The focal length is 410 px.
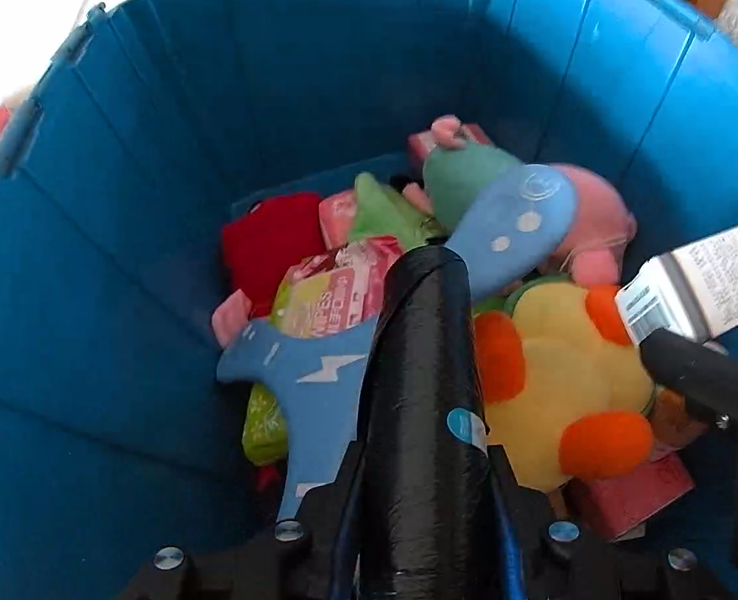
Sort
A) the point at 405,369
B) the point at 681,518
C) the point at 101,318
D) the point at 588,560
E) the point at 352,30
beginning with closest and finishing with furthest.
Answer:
the point at 588,560
the point at 405,369
the point at 101,318
the point at 681,518
the point at 352,30

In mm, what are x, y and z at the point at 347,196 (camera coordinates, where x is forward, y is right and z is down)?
(348, -20, -91)

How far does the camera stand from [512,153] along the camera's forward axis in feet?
1.319

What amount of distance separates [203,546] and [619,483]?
27.7 centimetres

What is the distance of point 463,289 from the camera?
0.143 metres

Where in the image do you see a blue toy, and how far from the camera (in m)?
[508, 236], 0.162 m

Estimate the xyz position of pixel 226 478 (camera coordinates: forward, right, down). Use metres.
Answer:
(0.223, -0.092, 0.107)

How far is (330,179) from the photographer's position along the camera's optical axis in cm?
47.7

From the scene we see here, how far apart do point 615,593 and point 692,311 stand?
0.081 metres

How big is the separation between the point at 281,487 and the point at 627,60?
369 millimetres

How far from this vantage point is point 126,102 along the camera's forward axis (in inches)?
9.40

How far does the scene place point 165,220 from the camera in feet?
0.900

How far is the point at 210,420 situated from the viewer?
9.37 inches

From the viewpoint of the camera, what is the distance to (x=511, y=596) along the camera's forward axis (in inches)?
2.34

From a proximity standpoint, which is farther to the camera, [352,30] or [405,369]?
[352,30]

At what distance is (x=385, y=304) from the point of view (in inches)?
5.78

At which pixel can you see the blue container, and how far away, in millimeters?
(114,249), 196 millimeters

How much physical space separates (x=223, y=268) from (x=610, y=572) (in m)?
0.377

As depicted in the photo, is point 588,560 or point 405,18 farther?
point 405,18
